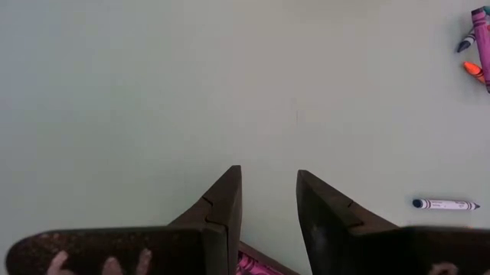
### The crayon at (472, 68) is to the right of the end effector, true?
Yep

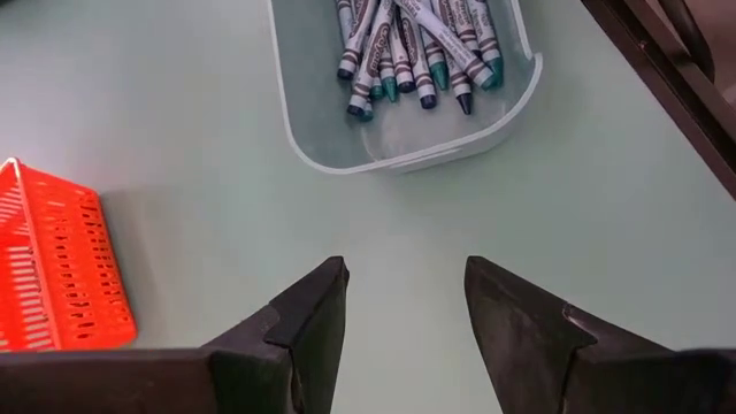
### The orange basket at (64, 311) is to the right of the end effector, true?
Nope

